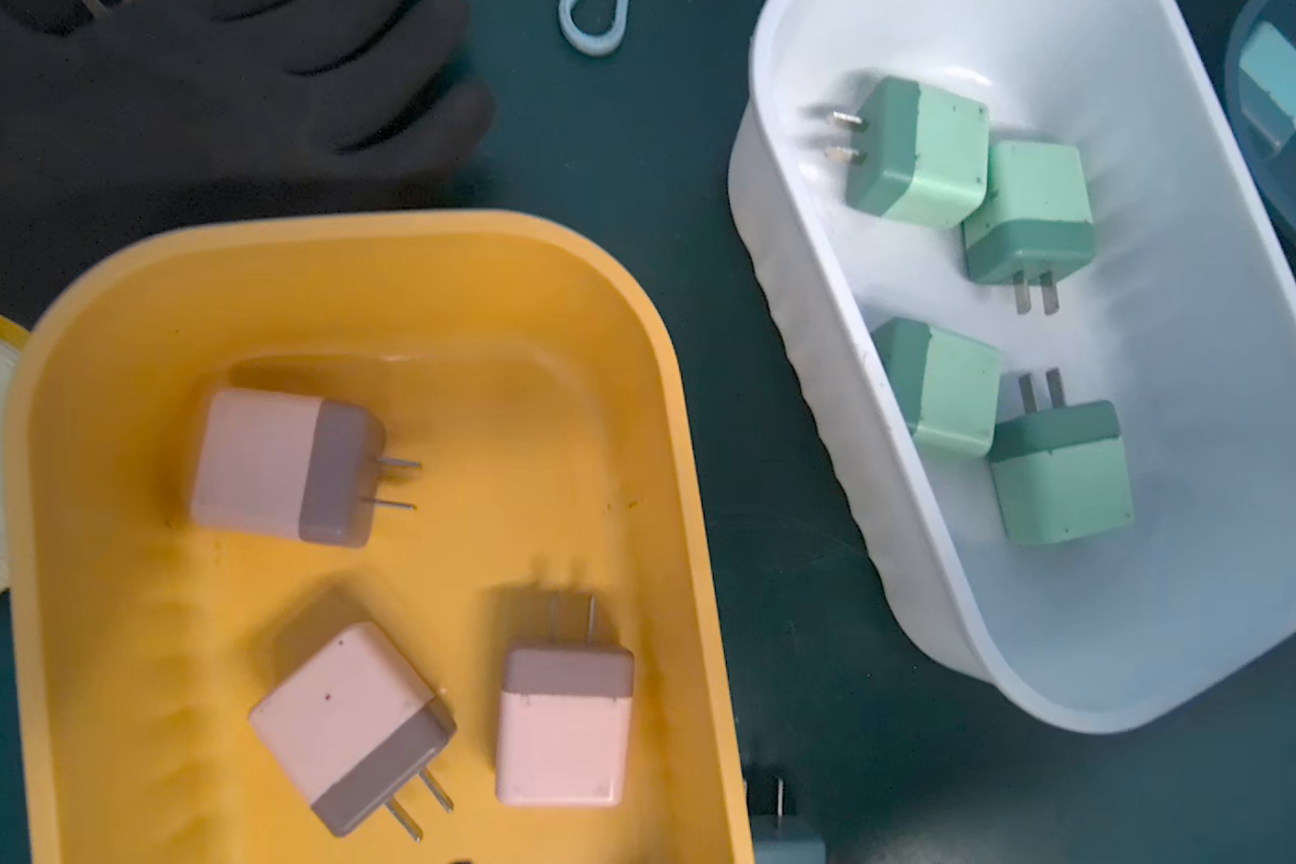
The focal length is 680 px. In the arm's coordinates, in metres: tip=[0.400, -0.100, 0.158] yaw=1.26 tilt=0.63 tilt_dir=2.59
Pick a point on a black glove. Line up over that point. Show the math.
Black glove: pixel (236, 100)
Spot straight below the gripper: (588, 704)
Offset right in the picture ≈ -0.109 m
Offset up in the picture ≈ 0.170 m
Picture right, in the arm's axes = (cos(yaw), sin(yaw)) = (cos(1.26), sin(1.26)) = (0.306, 0.952)
Picture up, in the arm's axes = (-sin(yaw), cos(yaw)) = (-0.952, 0.306)
Move = offset right · picture right + offset up · picture up = -0.109 · (0.306, 0.952) + 0.170 · (-0.952, 0.306) = (-0.195, -0.052) m
Goal = tip + move = (0.400, -0.100) + (-0.195, -0.052) = (0.205, -0.152) m
Length of the move = √((-0.195)² + (-0.052)²) = 0.202 m
Already lined up (within 0.02 m)? 0.202 ≥ 0.02, so no
